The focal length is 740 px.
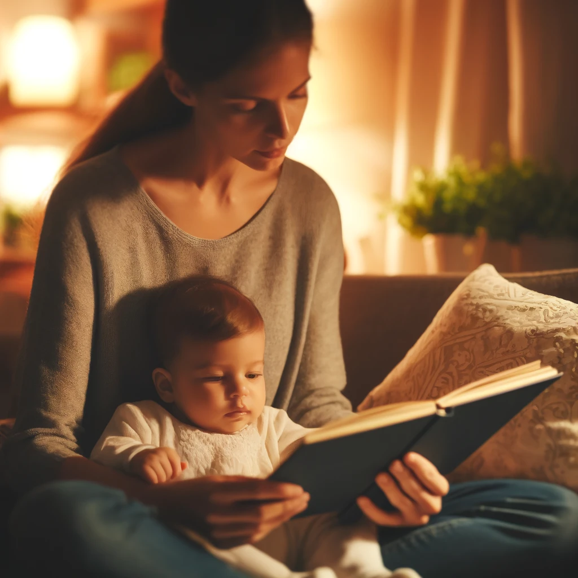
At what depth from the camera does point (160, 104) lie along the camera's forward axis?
1358 millimetres

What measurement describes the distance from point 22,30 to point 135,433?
13.2 ft

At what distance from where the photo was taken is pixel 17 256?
3797mm

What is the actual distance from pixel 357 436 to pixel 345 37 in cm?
282

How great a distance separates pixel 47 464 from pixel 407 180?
7.79 ft

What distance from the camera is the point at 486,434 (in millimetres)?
1047

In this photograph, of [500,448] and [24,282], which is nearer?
[500,448]

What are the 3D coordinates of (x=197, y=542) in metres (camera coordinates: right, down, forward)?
(-0.11, 0.31, 0.89)

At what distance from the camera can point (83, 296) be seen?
1169mm

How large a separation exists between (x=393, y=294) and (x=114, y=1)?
149 inches

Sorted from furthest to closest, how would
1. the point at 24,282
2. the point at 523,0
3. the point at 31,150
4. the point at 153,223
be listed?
the point at 31,150
the point at 24,282
the point at 523,0
the point at 153,223

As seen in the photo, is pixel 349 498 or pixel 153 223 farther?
pixel 153 223

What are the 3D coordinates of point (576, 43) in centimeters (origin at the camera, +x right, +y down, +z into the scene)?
(104, -89, 268)

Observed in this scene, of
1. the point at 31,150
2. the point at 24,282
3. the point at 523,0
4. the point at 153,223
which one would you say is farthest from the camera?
the point at 31,150

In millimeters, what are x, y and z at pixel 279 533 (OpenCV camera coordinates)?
(-14, 351, 1064)

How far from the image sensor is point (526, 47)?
2.71 m

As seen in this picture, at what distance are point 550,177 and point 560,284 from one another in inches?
38.4

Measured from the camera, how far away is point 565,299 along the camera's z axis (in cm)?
148

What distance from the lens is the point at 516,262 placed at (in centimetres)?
246

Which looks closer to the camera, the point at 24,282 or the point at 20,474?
the point at 20,474

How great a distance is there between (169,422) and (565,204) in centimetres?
163

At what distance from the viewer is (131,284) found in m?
1.24

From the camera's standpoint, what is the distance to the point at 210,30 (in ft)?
3.47
